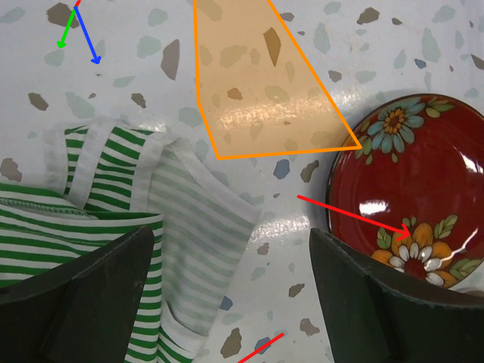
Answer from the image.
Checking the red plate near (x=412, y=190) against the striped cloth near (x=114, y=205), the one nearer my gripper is the striped cloth.
